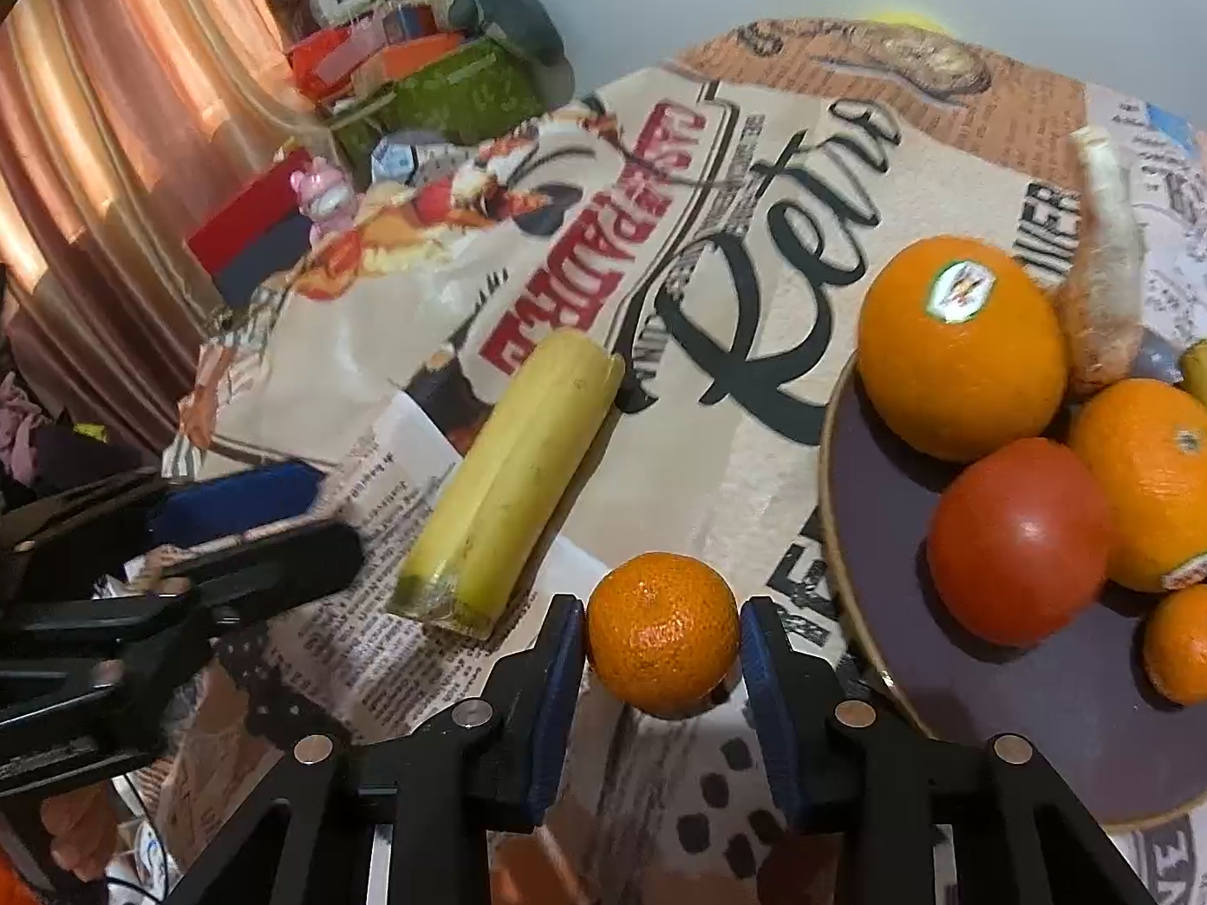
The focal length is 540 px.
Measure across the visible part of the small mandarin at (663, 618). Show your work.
Physical size ≈ 3.8 cm
Opposite edges: (663, 552), (663, 719)
Size in pixels = 719 - 552 = 167 px
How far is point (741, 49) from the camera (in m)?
0.32
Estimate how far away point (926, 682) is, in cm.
11.0
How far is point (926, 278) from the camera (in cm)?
11.7
